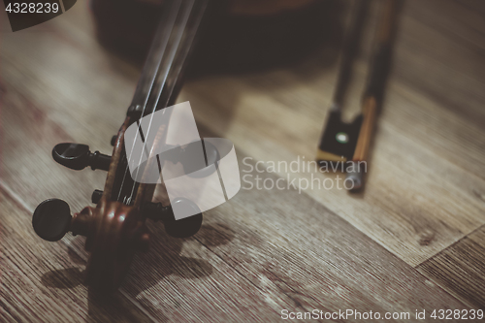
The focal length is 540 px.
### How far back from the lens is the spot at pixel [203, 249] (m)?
0.386 m

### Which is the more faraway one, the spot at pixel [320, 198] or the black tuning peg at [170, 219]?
the spot at pixel [320, 198]

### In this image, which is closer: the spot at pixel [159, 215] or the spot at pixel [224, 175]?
the spot at pixel [159, 215]

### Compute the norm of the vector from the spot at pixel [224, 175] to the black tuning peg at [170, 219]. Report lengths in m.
0.114 m

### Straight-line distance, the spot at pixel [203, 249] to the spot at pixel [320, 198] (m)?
0.107 m

